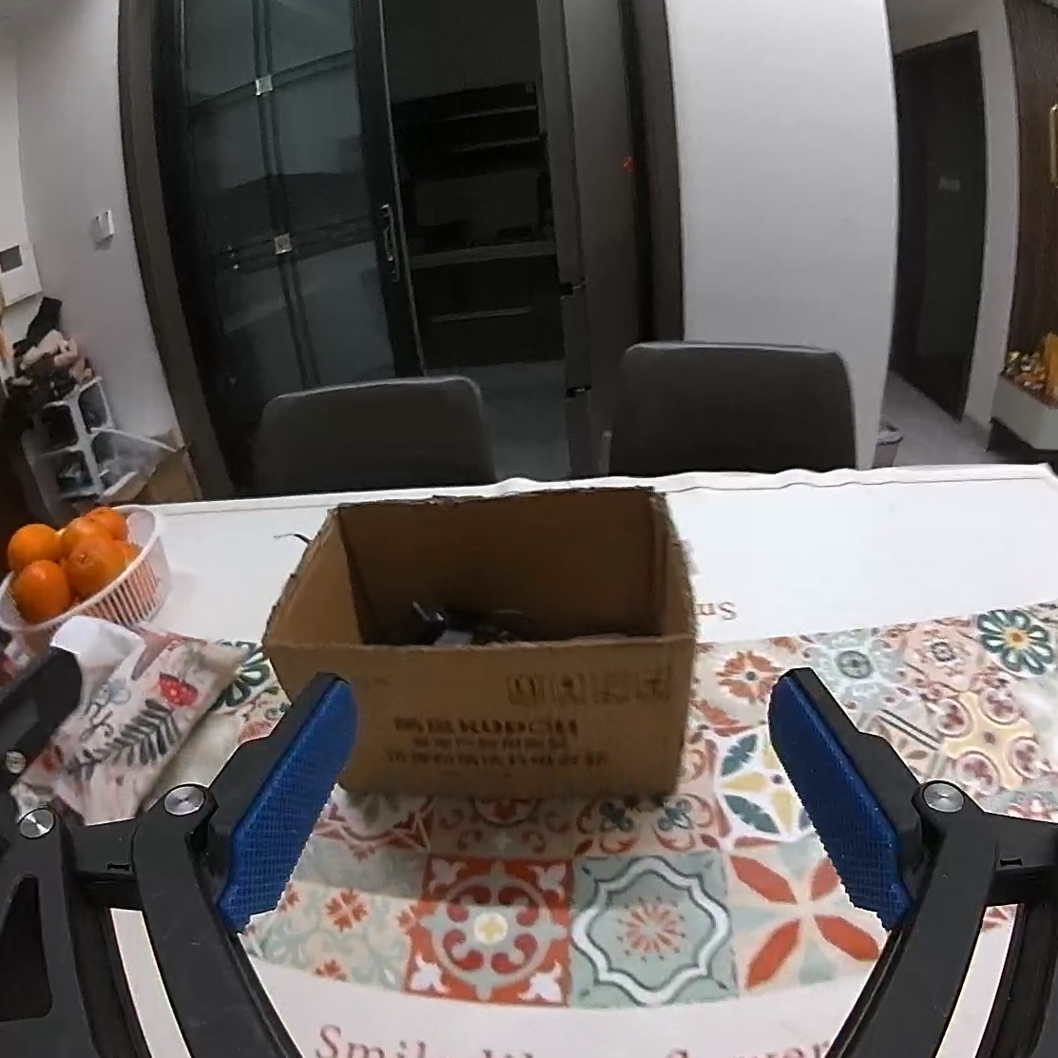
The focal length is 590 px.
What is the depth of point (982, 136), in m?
1.757
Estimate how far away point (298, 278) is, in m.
1.453
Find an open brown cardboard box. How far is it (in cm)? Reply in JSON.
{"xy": [495, 682], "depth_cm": 28.0}
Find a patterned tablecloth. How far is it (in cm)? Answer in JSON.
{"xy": [647, 919], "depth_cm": 27.1}
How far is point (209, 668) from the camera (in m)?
0.421
